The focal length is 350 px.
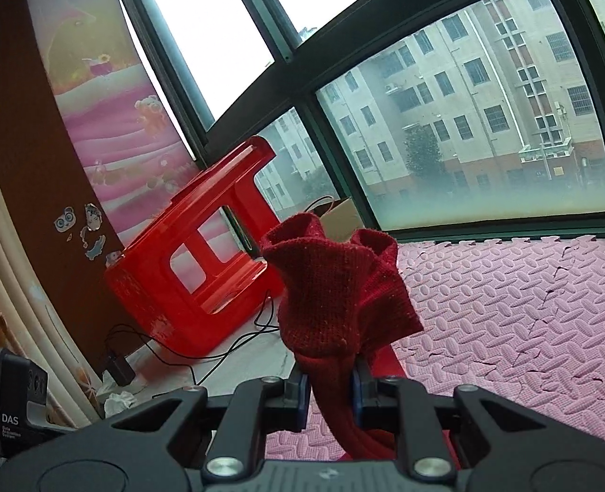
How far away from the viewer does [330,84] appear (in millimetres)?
733

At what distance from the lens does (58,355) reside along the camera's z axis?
27.73 inches

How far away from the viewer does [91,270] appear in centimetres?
97.2

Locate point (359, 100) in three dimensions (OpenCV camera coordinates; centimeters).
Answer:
(11.5, -31.2, 70.0)

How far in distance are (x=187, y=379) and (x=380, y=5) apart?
0.788 metres

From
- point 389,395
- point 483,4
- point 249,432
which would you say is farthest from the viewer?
point 483,4

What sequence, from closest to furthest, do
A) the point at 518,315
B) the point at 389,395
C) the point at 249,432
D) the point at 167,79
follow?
the point at 249,432 < the point at 389,395 < the point at 518,315 < the point at 167,79

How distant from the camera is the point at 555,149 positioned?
0.439 metres

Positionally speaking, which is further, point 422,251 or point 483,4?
point 422,251

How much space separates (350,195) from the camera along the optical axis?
0.824 m

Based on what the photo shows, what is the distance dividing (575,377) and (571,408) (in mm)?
37

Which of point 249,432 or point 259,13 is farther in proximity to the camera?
point 259,13

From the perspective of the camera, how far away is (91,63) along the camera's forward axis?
1.043m

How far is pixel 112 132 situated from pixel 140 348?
758 millimetres

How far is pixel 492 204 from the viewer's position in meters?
0.588

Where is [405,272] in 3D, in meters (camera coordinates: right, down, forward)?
(0.183, 0.046, 0.613)

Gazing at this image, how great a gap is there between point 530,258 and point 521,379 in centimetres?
23.5

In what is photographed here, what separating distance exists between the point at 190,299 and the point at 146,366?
0.289m

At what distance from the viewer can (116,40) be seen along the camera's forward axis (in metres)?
1.111

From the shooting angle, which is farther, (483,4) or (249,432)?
(483,4)

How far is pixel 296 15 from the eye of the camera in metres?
0.719

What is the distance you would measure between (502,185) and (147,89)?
4.128ft

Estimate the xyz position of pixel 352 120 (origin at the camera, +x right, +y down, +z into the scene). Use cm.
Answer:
(10.7, -27.8, 74.5)
